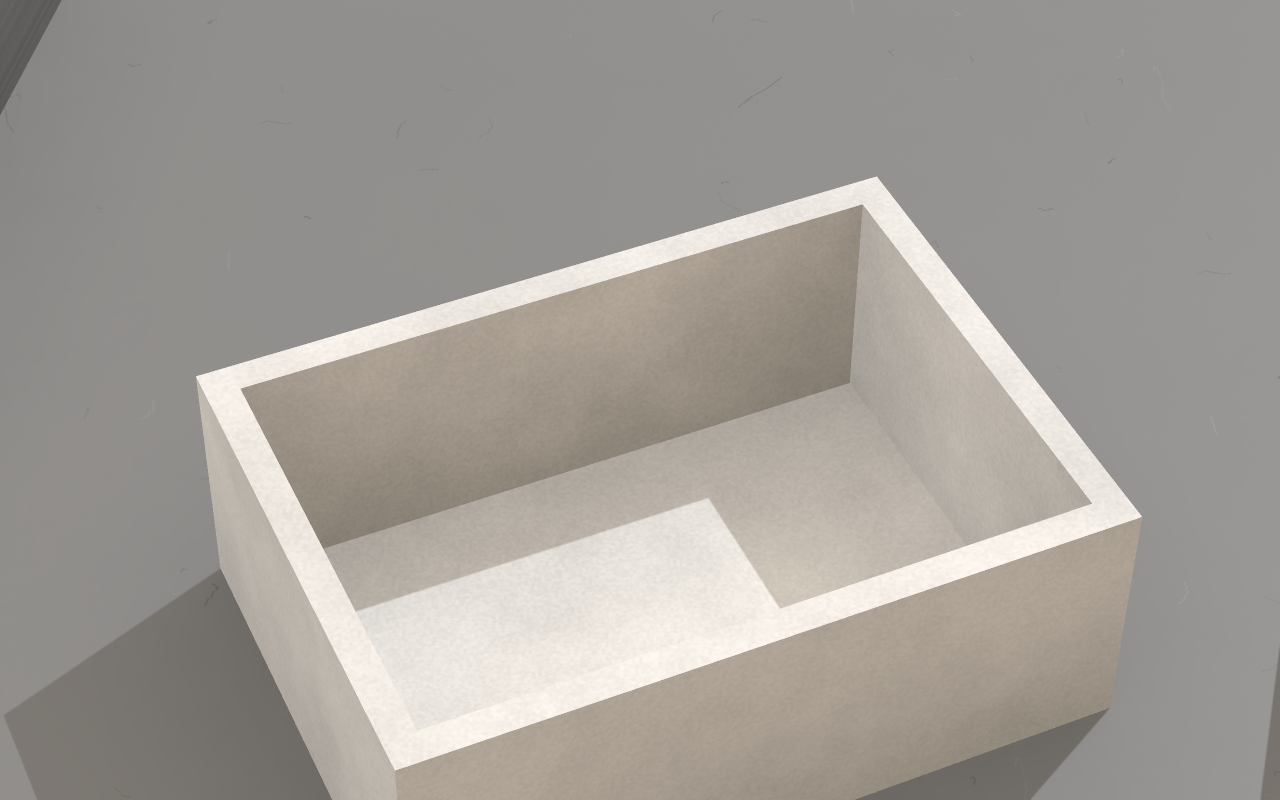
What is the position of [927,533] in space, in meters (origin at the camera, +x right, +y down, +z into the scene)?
(0.049, 0.023, 0.538)

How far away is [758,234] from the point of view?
1.738 feet

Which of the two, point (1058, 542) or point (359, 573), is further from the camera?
point (359, 573)

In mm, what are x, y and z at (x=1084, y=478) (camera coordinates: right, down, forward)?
(69, 12, 489)

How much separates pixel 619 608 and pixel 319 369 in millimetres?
65

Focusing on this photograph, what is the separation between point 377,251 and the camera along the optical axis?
1.950 ft

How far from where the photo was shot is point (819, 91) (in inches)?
24.79

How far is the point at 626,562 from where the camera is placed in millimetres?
533

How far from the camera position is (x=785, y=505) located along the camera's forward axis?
1.781 ft

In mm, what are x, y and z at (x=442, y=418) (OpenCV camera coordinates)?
(-33, 3, 526)

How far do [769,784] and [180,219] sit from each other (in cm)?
18.2

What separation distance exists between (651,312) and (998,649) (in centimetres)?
8.6

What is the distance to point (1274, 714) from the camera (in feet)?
1.685

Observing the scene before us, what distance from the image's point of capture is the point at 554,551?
1.754 feet

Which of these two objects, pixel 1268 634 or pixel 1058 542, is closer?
pixel 1058 542

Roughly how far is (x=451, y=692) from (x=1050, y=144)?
182mm

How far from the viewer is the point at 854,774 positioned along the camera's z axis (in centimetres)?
49.6

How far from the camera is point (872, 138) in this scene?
2.031 feet

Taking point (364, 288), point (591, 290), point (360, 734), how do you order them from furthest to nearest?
1. point (364, 288)
2. point (591, 290)
3. point (360, 734)

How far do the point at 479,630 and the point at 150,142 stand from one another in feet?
0.484

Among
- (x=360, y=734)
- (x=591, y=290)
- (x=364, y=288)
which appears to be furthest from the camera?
(x=364, y=288)

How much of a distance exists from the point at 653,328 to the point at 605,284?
16mm
